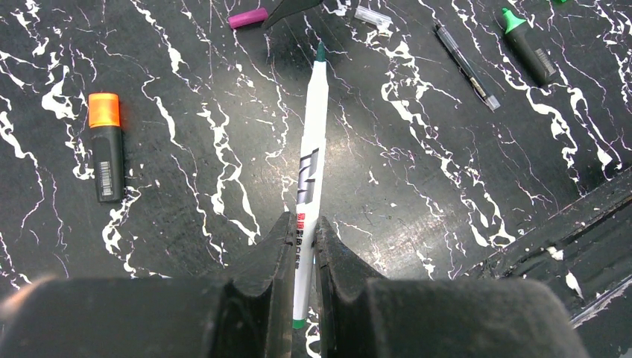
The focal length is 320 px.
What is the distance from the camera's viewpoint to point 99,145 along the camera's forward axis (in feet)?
1.01

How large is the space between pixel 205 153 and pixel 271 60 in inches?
4.85

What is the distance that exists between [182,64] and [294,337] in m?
0.30

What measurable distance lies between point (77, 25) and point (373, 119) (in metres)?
0.33

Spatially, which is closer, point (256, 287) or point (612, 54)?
point (256, 287)

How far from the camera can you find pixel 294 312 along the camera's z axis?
134 millimetres

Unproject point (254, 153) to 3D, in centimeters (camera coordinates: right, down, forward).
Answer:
(-5.7, -3.0, 33.2)

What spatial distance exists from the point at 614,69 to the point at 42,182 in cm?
64.1

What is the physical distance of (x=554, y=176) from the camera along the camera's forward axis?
0.35 metres

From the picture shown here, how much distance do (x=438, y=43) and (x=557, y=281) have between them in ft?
0.95

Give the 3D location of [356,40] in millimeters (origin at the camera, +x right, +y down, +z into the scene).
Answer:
(52, -158, 359)

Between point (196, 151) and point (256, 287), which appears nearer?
point (256, 287)

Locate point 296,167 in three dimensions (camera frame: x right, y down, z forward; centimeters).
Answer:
(-1.4, -1.5, 33.3)

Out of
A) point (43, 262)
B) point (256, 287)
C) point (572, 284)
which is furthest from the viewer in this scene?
point (572, 284)

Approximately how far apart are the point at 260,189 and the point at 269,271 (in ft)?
0.81

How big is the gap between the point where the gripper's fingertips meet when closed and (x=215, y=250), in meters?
0.20

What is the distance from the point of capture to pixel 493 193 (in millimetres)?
345

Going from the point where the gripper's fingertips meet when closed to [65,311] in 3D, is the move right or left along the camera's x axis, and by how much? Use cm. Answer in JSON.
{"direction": "left", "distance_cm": 2.2}

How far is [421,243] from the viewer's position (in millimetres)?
331

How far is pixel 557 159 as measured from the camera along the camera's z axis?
356 mm

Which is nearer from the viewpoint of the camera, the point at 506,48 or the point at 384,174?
the point at 384,174

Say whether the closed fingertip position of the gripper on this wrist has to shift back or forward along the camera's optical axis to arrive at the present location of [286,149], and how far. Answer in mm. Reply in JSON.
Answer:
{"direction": "forward", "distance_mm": 186}

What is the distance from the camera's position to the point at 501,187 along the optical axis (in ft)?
1.14

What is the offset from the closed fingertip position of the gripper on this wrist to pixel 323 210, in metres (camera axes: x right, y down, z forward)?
(0.016, 0.011, 0.179)

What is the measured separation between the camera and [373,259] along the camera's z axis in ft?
1.07

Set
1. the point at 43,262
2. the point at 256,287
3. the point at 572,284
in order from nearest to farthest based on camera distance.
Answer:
the point at 256,287, the point at 43,262, the point at 572,284

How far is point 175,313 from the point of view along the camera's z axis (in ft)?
0.10
